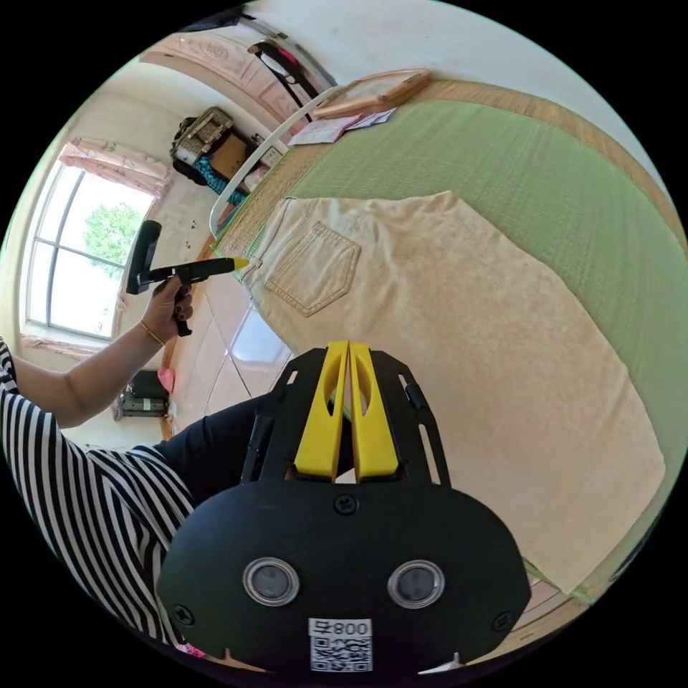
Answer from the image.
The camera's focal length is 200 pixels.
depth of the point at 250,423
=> 251 millimetres
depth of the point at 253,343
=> 1278 millimetres
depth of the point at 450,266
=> 191 millimetres
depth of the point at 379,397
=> 83 millimetres
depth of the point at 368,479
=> 58 millimetres
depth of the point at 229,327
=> 1484 millimetres
